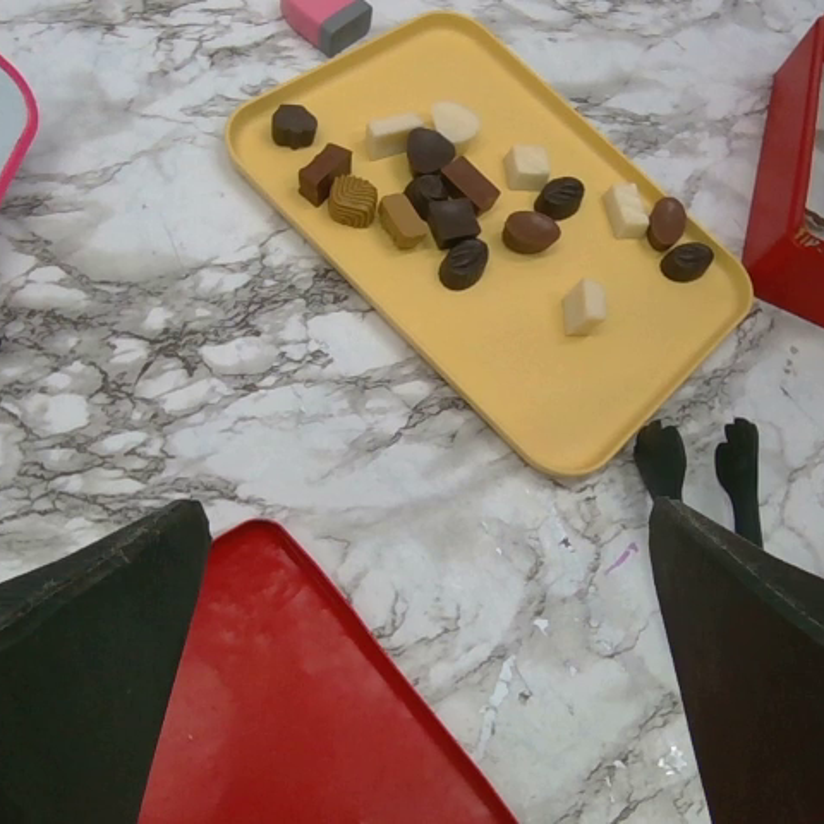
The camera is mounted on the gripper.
Taking x to grow rightward, would the offset dx = x_object - x_centre for the yellow plastic tray at (563, 390) be negative or positive?
Positive
If the camera rolled a full turn around its lens axis, which side of the image would the yellow plastic tray at (563, 390) be on, left or right?
Right
